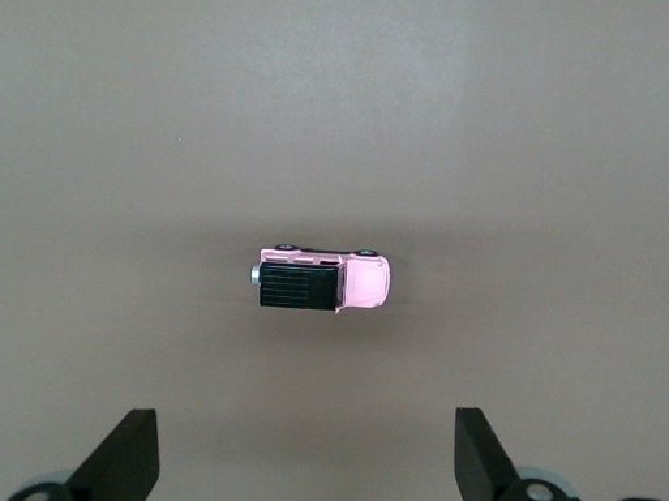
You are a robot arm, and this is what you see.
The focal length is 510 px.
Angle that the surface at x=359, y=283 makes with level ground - 9°
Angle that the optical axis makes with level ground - 78°
